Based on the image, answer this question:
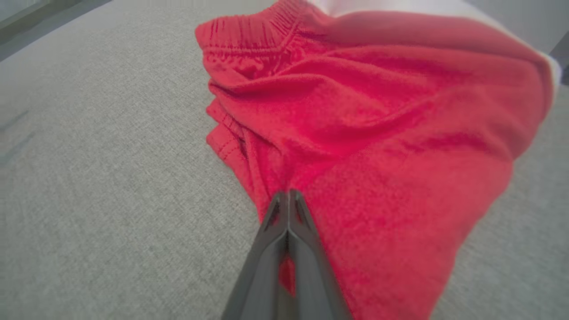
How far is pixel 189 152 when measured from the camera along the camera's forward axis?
13.3cm

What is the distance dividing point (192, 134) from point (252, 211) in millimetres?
70

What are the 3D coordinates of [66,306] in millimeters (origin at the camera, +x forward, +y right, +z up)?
(96, -101, -60)

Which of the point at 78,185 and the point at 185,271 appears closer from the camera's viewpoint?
the point at 185,271

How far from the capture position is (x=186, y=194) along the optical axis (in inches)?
4.63

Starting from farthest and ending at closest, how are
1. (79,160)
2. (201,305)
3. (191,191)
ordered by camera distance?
(79,160), (191,191), (201,305)

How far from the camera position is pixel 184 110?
14.6cm

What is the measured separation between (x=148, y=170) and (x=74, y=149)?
6.7cm

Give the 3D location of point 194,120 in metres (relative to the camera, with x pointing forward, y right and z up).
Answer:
(0.143, -0.059, 0.037)

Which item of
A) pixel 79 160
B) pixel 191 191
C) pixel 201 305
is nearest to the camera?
pixel 201 305

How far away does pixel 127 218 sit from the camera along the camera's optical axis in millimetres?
115

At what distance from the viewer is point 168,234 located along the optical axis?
0.106 meters

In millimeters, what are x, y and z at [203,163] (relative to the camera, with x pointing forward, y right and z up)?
(127, -47, 8)

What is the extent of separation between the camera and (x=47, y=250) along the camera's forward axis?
0.116 meters

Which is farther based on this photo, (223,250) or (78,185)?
(78,185)

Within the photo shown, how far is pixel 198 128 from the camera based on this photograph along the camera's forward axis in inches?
5.52

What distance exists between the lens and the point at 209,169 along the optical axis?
124mm

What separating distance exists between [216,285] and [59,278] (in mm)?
86

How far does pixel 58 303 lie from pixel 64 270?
0.016 m

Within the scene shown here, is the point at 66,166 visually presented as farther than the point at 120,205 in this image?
Yes

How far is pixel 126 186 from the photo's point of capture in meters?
0.129

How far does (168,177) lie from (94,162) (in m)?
0.063

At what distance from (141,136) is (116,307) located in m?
0.103
